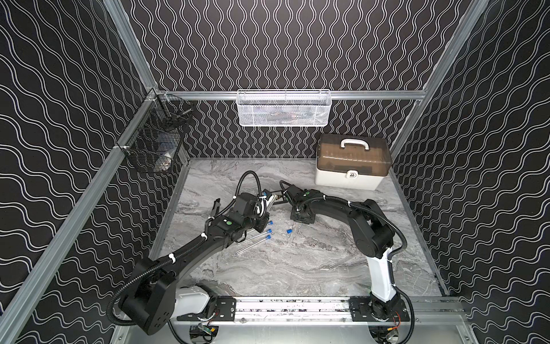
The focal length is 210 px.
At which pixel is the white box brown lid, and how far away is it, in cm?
(343, 161), 93.8 cm
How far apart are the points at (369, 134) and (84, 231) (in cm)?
124.4
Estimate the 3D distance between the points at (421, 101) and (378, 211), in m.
0.699
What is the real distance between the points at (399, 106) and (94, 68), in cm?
118.8
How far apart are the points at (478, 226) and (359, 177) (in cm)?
43.5
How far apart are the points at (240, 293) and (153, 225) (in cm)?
50.2
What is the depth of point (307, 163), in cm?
122.1
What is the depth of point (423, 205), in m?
0.979
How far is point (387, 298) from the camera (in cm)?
63.1
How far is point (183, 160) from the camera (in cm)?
125.1
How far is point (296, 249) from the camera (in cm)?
90.6
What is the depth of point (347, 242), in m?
0.925
